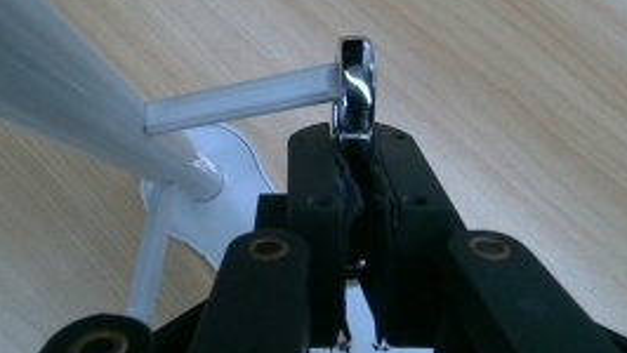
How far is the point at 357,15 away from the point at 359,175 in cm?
18.5

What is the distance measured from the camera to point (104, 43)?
26.4cm

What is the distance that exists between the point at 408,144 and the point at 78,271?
0.667 ft

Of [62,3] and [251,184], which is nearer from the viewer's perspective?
[251,184]

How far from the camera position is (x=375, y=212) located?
8.8 cm

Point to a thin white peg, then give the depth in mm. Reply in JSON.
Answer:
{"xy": [241, 100], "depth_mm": 112}

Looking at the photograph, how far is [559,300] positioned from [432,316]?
2.4 centimetres

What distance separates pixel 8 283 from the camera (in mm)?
248

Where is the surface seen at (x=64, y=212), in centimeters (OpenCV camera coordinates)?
(-12.3, 1.8, 25.2)

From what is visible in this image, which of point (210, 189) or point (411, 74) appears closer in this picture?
point (210, 189)

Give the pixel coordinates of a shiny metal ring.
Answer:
(354, 92)

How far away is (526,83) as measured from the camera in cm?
26.4

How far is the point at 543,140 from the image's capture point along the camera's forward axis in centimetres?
26.1

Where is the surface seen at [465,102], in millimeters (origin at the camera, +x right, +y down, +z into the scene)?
(78, -38, 263)

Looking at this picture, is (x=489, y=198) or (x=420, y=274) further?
(x=489, y=198)

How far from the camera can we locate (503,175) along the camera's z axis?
0.846 feet

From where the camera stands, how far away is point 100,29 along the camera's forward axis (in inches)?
10.41

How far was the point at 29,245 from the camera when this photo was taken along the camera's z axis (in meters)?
0.250

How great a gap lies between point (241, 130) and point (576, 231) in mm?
171
